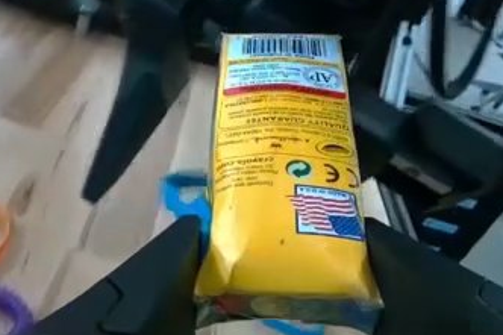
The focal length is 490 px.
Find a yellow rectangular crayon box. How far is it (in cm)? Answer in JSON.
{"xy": [285, 262], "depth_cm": 8.7}
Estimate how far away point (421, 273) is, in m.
0.077
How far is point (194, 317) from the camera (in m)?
0.093
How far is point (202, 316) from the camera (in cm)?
9.2
